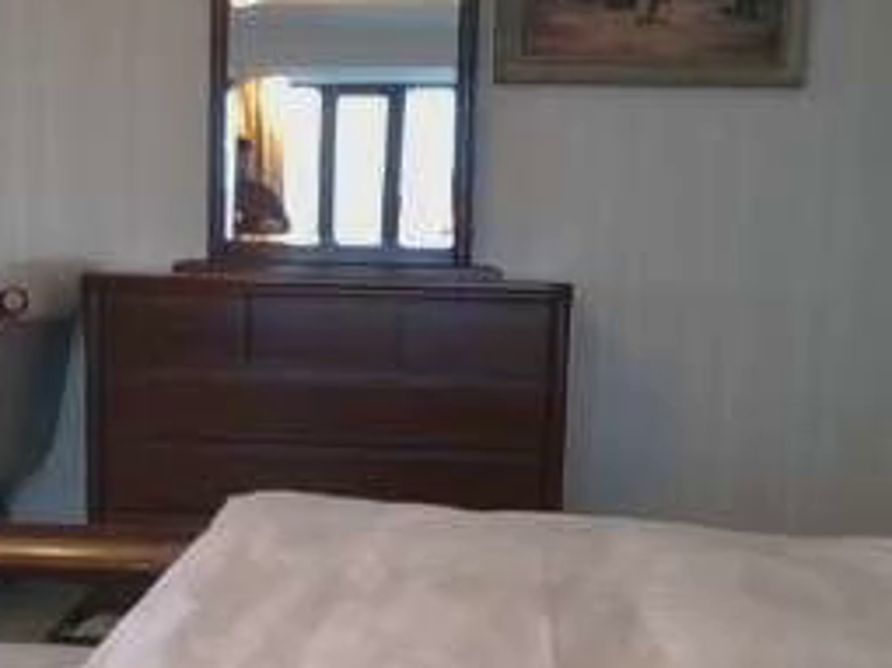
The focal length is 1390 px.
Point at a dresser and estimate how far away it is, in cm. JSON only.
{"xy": [383, 386], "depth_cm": 327.2}
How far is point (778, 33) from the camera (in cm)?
353.8
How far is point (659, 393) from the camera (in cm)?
368.5
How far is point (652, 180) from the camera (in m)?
3.611
